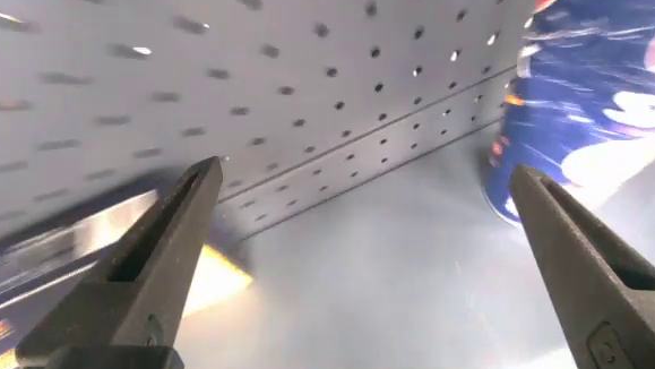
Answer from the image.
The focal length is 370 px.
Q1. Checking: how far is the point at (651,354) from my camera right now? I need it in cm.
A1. 6.6 cm

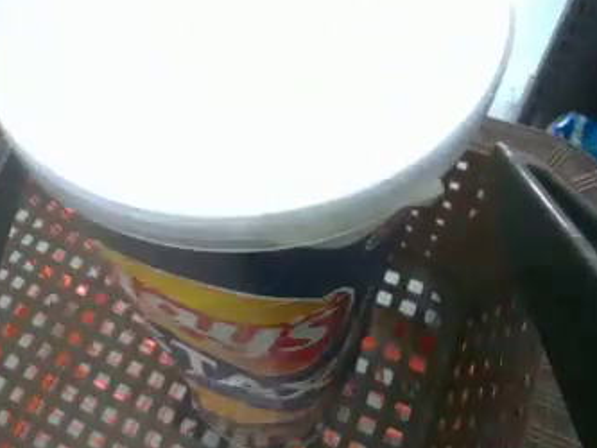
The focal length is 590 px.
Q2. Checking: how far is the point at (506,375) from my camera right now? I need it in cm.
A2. 22.5 cm

